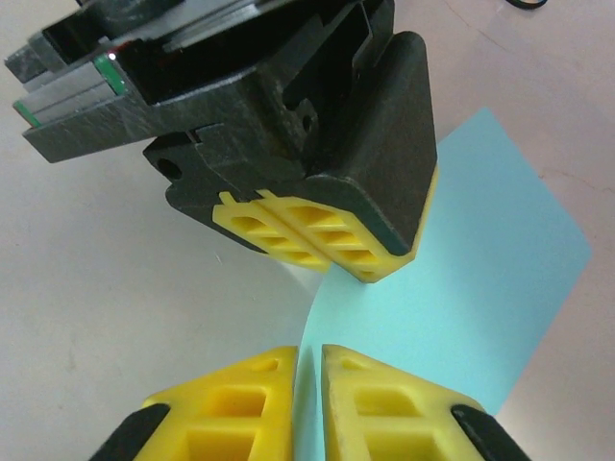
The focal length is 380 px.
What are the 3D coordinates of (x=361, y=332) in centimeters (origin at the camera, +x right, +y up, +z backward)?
(2.1, -3.8, -14.0)

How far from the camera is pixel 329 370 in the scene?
0.08 meters

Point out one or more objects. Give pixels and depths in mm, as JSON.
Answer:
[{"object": "paper", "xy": [461, 307], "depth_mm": 164}]

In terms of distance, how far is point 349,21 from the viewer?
0.246 feet

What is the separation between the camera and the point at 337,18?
0.07m

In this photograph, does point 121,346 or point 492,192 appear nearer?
point 121,346

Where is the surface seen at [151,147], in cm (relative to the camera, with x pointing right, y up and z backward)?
(-3.3, 1.8, -8.1)

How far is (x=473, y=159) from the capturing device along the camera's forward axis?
20.1cm

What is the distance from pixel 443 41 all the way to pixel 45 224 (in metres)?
0.25

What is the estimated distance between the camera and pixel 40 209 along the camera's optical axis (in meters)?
0.14

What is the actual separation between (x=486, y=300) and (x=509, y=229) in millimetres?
45

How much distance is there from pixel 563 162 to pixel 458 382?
16.3 cm

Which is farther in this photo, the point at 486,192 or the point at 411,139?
the point at 486,192

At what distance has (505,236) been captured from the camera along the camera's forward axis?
0.620 ft

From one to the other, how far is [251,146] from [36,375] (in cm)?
11.0

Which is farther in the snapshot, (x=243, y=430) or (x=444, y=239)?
(x=444, y=239)

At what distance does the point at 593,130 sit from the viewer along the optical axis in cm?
25.5

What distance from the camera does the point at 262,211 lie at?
8.5cm
